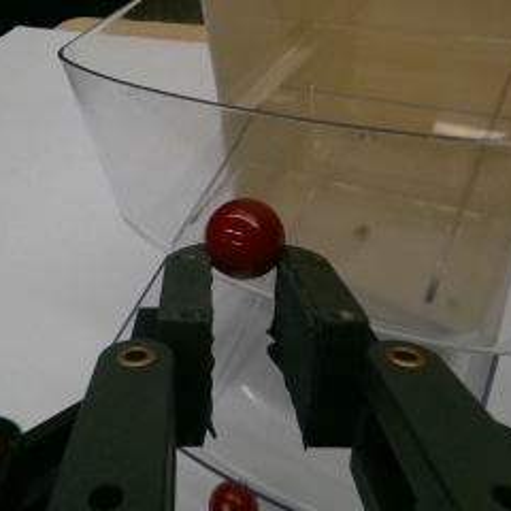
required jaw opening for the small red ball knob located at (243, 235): 1.8 centimeters
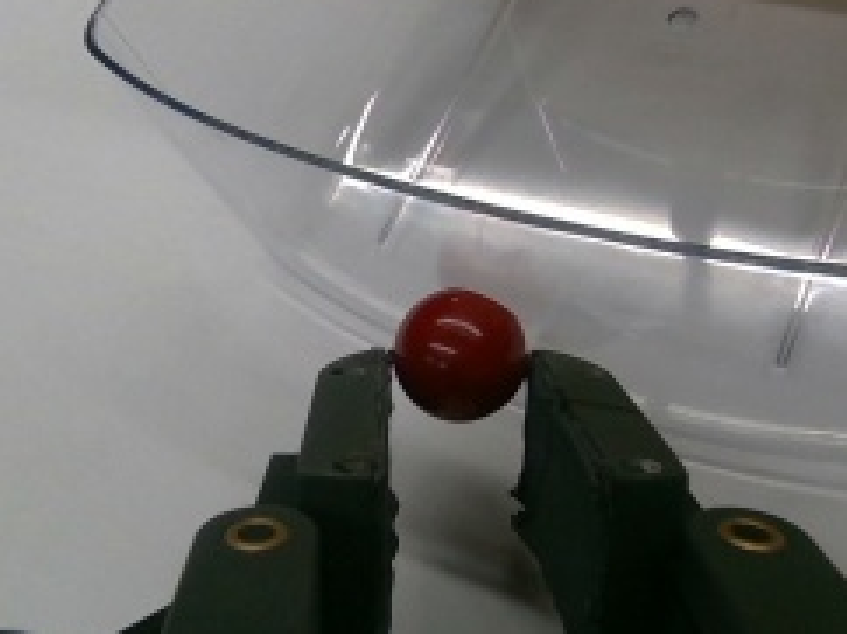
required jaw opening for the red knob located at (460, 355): 1.7 centimeters
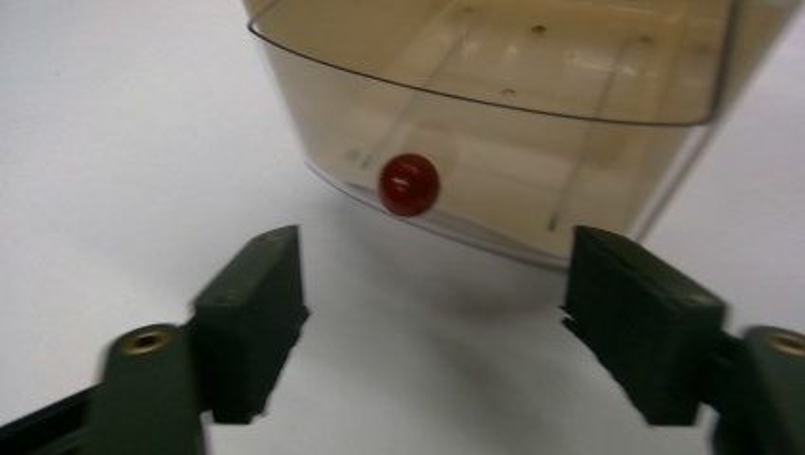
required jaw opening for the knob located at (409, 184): 1.8 centimeters
